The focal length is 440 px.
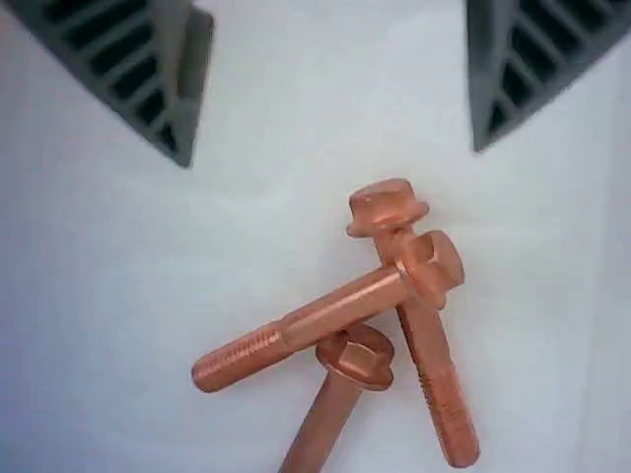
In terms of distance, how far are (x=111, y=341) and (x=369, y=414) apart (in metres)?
0.139

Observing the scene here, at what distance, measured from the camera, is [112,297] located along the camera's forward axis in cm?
24.4

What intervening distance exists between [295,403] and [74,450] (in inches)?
4.40

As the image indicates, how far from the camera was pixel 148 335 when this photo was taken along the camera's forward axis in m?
0.238

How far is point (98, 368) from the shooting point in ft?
0.766

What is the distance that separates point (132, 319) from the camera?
9.46 inches

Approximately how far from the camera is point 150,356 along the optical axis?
23.4 cm

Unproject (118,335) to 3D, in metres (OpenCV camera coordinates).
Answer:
(-0.105, 0.053, 0.238)

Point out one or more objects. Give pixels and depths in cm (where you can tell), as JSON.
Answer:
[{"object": "bolts", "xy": [336, 315]}, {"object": "sheet", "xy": [99, 297], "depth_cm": 24.4}]

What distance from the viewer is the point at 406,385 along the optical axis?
0.223 m

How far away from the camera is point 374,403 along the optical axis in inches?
8.74

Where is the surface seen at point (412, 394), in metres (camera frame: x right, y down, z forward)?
(0.048, 0.079, 0.222)

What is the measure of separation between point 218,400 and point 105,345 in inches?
2.65

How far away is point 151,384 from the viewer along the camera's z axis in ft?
0.755
